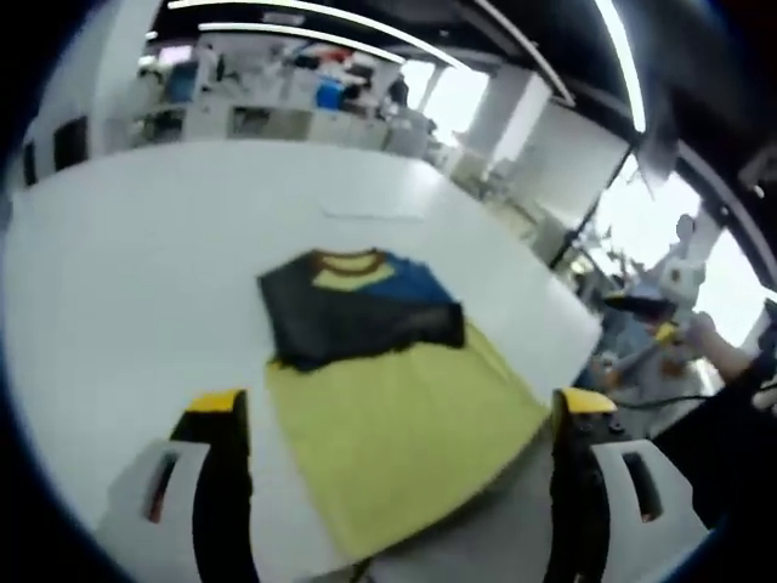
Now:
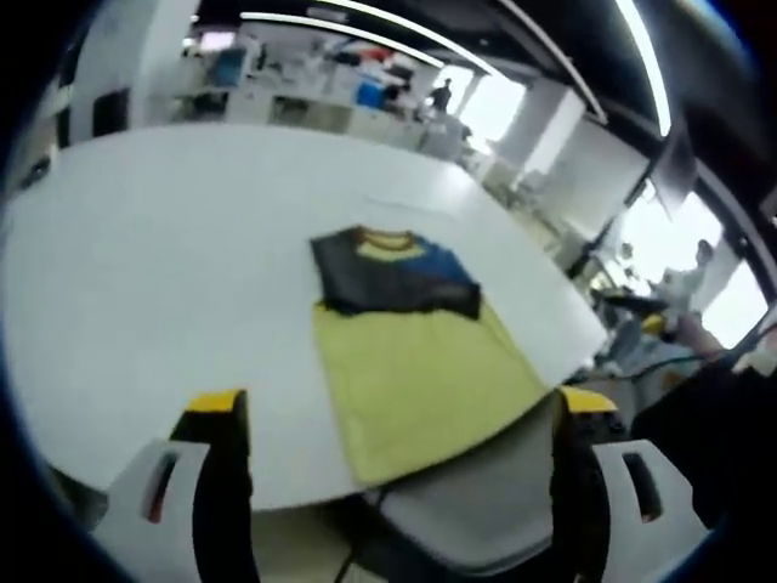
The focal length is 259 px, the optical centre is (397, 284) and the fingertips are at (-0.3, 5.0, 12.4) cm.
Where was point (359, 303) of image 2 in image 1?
[319, 355]
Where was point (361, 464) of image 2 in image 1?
[346, 538]
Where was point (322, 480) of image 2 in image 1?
[303, 557]
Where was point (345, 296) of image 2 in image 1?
[302, 349]
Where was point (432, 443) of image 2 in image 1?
[423, 506]
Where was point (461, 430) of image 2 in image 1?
[455, 484]
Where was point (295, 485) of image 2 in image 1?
[277, 564]
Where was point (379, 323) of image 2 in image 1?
[347, 373]
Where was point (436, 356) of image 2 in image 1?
[418, 403]
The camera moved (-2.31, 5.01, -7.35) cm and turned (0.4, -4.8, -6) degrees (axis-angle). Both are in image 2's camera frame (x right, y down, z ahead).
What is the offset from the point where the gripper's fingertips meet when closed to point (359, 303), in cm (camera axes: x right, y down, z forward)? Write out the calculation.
Same point in image 1: (319, 355)
Lens distortion: too large to triangulate
Estimated depth ≈ 38.5 cm
Right of the camera = (x - centre x) · depth / focal length = (359 - 397) · 38.5 / 259 = -5.6 cm
Down from the camera = (y - centre y) · depth / focal length = (303 - 284) · 38.5 / 259 = 2.8 cm
Offset = (right, down, depth) - fingertips = (-5.6, 2.8, 38.5) - (-0.3, 5.0, 12.4) = (-5.3, -2.2, 26.1) cm
Would closing now pinch that exact spot? no
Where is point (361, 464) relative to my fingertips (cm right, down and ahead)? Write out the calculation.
Same point in image 1: (346, 538)
Lens distortion: too large to triangulate
Estimated depth ≈ 23.1 cm
Right of the camera ≈ -3.9 cm
Down from the camera ≈ 19.6 cm
Offset = (right, down, depth) - fingertips = (-3.9, 19.6, 23.1) - (-0.3, 5.0, 12.4) = (-3.6, 14.6, 10.7) cm
Would closing now pinch that exact spot? no
